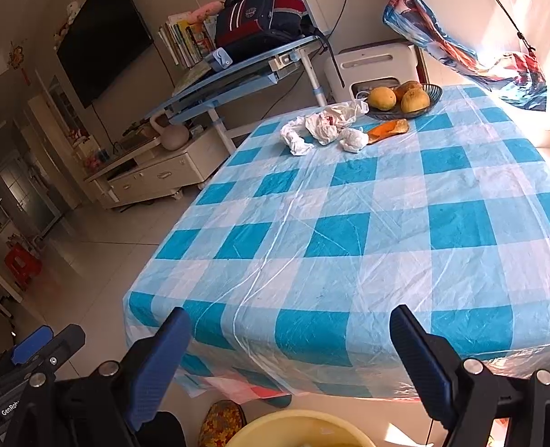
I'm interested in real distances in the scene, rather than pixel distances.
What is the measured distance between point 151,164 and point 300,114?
52.00 inches

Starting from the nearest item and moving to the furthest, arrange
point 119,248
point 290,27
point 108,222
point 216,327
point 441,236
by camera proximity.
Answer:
1. point 441,236
2. point 216,327
3. point 290,27
4. point 119,248
5. point 108,222

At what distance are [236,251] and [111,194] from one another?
2.355 meters

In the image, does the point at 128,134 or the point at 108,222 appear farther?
the point at 108,222

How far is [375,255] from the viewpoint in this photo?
0.212 metres

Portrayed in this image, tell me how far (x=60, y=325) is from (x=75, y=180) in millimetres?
2826

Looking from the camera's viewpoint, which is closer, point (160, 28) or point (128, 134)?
point (160, 28)

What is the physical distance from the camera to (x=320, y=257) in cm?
23.8

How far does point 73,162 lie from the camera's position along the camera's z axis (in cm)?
314.6

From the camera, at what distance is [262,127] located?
61.1cm

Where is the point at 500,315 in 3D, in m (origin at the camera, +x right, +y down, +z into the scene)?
(0.136, 0.054, 0.122)

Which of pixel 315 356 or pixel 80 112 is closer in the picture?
pixel 315 356

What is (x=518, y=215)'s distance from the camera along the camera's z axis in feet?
0.540

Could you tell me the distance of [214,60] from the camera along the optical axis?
0.847m

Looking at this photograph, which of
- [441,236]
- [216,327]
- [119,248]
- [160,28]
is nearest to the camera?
[441,236]

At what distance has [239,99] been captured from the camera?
1475 millimetres

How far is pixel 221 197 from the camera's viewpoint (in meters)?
0.420

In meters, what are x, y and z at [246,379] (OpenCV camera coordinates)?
(-0.039, 0.199, 0.319)

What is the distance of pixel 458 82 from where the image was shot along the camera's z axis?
76.1 cm

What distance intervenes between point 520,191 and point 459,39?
846 millimetres

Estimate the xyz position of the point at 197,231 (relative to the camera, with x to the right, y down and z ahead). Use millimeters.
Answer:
(-104, 10, 367)

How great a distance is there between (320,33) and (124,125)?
189.4cm

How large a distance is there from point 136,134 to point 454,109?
1714mm
